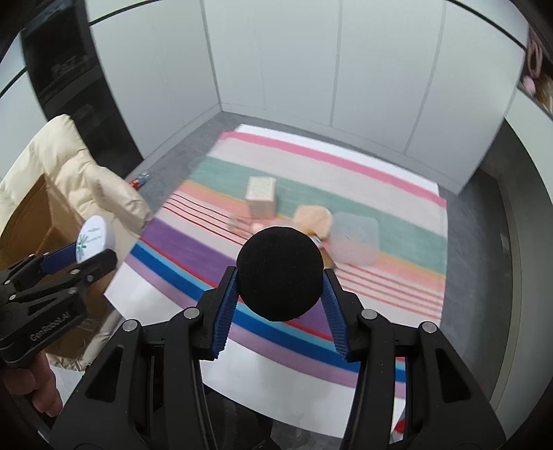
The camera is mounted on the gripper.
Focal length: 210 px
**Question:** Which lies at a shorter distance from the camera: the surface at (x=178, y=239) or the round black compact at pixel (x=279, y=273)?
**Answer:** round black compact at pixel (x=279, y=273)

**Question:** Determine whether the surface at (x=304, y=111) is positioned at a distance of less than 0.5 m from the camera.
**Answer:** No.

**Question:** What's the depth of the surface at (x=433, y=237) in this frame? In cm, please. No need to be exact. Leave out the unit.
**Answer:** 33

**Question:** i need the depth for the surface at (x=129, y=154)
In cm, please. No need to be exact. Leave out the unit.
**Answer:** 101

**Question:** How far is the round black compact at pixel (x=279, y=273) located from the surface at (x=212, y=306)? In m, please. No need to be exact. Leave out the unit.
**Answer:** 0.04

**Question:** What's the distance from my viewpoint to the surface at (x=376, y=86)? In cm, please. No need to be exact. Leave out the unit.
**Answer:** 83

